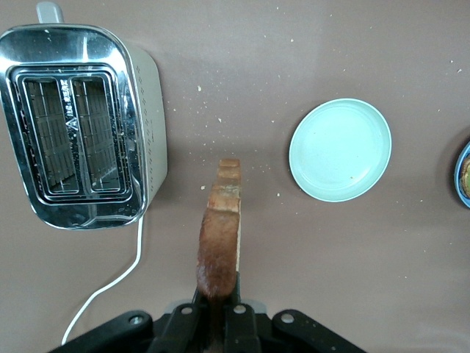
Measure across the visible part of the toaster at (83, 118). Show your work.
Actual size ≈ 24.2 cm
Edges: (73, 24), (96, 228)
Size in pixels = sqrt((96 - 73)^2 + (228 - 24)^2) = 205 px
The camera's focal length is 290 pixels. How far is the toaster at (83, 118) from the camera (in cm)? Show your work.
Depth = focal length * actual size / size in pixels = 290 * 24.2 / 205 = 34.2 cm
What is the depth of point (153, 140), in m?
0.407
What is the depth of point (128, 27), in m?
0.469
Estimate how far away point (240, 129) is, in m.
0.532
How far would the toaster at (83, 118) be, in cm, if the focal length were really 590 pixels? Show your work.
Depth = focal length * actual size / size in pixels = 590 * 24.2 / 205 = 69.6 cm
